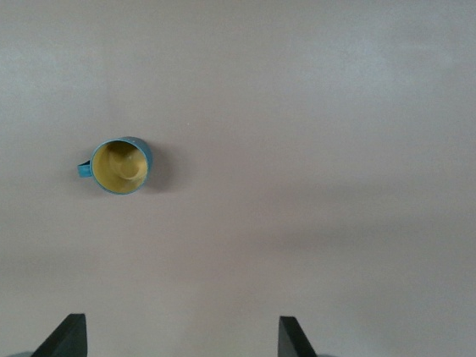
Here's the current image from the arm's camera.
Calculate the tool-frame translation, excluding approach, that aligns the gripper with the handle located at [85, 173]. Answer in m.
Left by 0.167 metres and up by 0.068 metres
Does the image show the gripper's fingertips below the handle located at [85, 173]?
Yes
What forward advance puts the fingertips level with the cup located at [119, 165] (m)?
0.413 metres
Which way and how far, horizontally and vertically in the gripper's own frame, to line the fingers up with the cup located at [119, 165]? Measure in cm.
Left by 13.7 centimetres and up by 8.0 centimetres
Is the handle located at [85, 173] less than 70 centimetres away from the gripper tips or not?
Yes
